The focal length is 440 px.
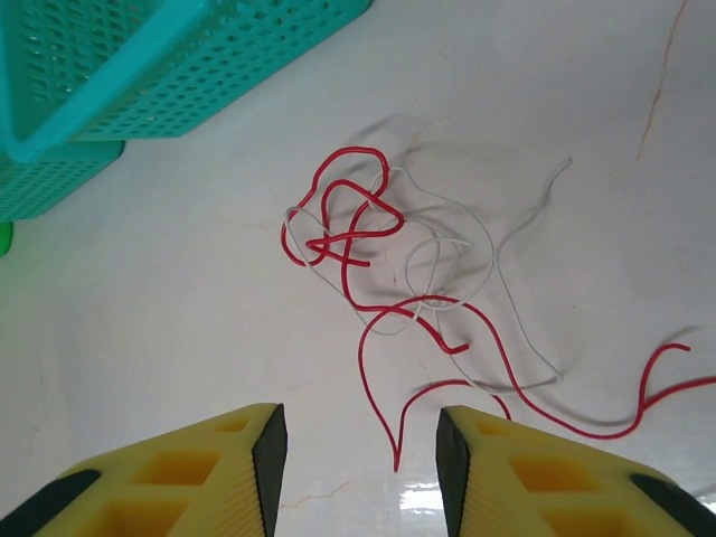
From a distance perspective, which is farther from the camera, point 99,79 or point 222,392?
point 222,392

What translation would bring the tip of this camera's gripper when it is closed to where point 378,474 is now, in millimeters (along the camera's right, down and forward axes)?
(11, 80, 148)

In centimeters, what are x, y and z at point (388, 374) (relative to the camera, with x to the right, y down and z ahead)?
(1.8, 5.7, 23.9)

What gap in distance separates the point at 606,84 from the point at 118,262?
39.0 cm

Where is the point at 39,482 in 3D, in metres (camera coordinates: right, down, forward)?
(-0.349, 0.236, 0.481)

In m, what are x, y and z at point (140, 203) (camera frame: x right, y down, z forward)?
(-0.184, -0.056, 0.374)

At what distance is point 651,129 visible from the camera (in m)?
0.173

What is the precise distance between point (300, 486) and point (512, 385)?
15.2 centimetres

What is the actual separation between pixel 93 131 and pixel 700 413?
338 mm

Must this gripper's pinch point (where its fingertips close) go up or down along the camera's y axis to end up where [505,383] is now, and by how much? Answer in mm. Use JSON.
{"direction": "down", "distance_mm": 20}

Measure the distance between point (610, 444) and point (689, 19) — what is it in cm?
17.0

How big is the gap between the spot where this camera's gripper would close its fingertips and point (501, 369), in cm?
13.1

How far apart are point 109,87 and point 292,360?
17.8 centimetres

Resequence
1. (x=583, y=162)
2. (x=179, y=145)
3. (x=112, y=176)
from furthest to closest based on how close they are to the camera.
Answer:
1. (x=112, y=176)
2. (x=179, y=145)
3. (x=583, y=162)

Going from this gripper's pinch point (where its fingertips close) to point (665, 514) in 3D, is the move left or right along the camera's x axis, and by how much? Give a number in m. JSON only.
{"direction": "right", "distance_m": 0.038}

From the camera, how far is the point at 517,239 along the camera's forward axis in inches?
7.94

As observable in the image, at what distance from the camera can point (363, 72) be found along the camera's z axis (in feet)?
0.818

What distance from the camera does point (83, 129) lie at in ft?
0.842

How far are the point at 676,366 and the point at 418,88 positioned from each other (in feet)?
0.564

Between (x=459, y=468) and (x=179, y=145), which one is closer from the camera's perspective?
(x=459, y=468)

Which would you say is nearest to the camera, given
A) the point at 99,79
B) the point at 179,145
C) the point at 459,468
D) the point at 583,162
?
the point at 459,468

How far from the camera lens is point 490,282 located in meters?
0.209

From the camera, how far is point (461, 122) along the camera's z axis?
0.217 m

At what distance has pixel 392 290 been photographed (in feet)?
0.781

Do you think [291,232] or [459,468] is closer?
[459,468]

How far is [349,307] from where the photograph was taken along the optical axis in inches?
9.95

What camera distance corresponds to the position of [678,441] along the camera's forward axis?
167mm
